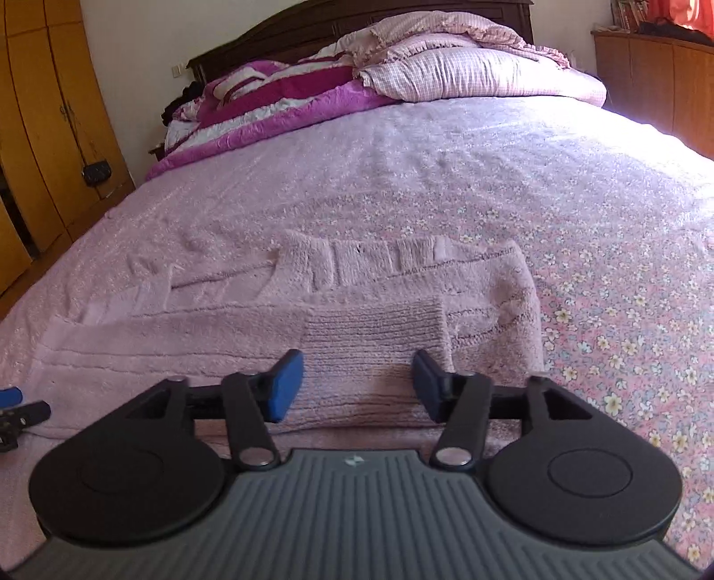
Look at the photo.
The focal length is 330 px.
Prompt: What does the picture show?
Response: A gripper faces a folded pink knitted garment lying on a bed with a floral sheet, with bedding piled by the dark headboard and wooden cabinets on either side.

Prompt: Find the distance between pixel 396,259 and the camera. I need it in millimeters. Answer in JSON.
Response: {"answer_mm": 252}

Prompt: What's the camera depth reading for the point at 379,330 in millimeters? Answer in JSON.
Response: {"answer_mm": 181}

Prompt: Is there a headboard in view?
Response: Yes, a dark one.

